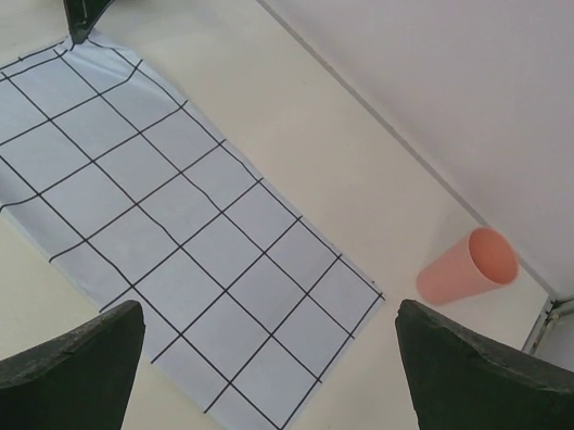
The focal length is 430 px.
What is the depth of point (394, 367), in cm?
59.5
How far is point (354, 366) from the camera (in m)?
0.574
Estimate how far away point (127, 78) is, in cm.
63.5
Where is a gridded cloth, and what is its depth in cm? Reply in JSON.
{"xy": [87, 149], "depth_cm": 56.6}
